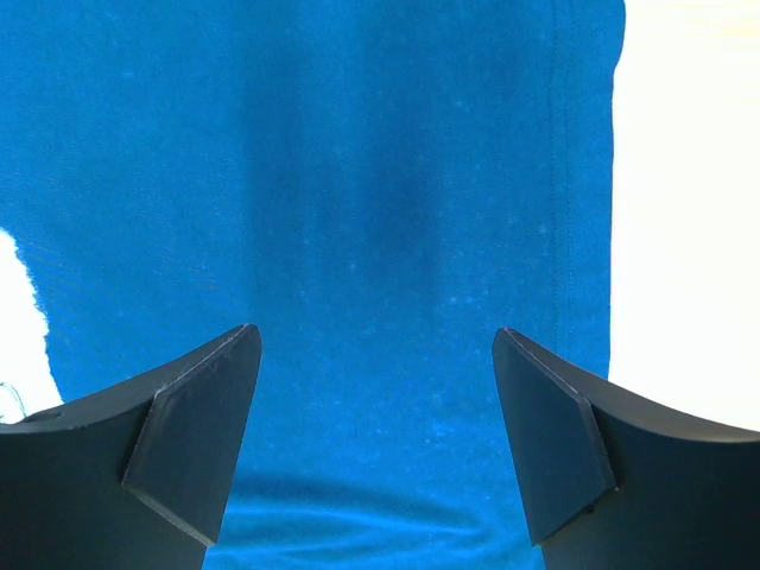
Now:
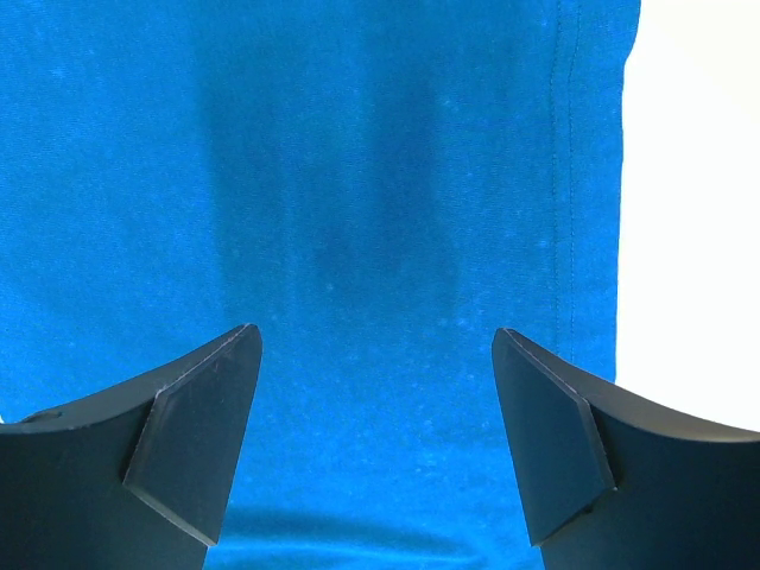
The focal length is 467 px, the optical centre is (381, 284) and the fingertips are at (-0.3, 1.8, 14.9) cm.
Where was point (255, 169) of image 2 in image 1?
[291, 159]
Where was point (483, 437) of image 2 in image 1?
[488, 410]
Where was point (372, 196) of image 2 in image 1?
[391, 184]
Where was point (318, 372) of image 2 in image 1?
[339, 344]
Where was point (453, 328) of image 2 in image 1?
[461, 306]
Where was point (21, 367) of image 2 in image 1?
[75, 334]
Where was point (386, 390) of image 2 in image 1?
[400, 362]
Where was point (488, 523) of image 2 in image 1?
[492, 495]
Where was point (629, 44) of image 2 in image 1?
[616, 54]
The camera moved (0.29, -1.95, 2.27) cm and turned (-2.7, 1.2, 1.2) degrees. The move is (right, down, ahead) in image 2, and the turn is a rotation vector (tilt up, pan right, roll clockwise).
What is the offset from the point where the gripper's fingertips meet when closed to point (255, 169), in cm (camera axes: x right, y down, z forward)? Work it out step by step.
Same point in image 1: (291, 159)
Lens distortion: small
With the camera's turn undone = (291, 159) rotated by (2.7, -1.2, -1.2) degrees = (277, 137)
Parallax in y = 137 - 169 = -32 px
Pixels from centre = 137 - 284 = -147 px
Depth = (focal length · move down - pixels from centre · move ahead) / parallax = (467 · (-1.95) - (-147) · 2.27) / (-32) = (-910.65 - (-333.69)) / (-32) = -576.96 / (-32) = 18.0 cm
Right of the camera = (x - centre x) · depth / focal length = (255 - 381) · 18.0 / 467 = -4.9 cm
Down from the camera = (y - centre y) · depth / focal length = (169 - 284) · 18.0 / 467 = -4.4 cm
From the fingertips = (right, down, depth) - fingertips = (-4.9, -4.4, 18.0) - (-0.3, 1.8, 14.9) = (-4.6, -6.2, 3.1) cm
Between the fingers? no
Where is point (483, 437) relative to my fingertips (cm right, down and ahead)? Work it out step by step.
Same point in image 1: (488, 410)
Lens distortion: small
With the camera's turn undone = (488, 410) rotated by (2.7, -1.2, -1.2) degrees = (479, 384)
Parallax in y = 384 - 437 = -53 px
Pixels from centre = 384 - 284 = 100 px
Depth = (focal length · move down - pixels from centre · move ahead) / parallax = (467 · (-1.95) - 100 · 2.27) / (-53) = (-910.65 - 227) / (-53) = -1137.65 / (-53) = 21.5 cm
Right of the camera = (x - centre x) · depth / focal length = (483 - 381) · 21.5 / 467 = 4.7 cm
Down from the camera = (y - centre y) · depth / focal length = (437 - 284) · 21.5 / 467 = 7.0 cm
From the fingertips = (right, down, depth) - fingertips = (4.7, 7.0, 21.5) - (-0.3, 1.8, 14.9) = (5.0, 5.2, 6.6) cm
Between the fingers? no
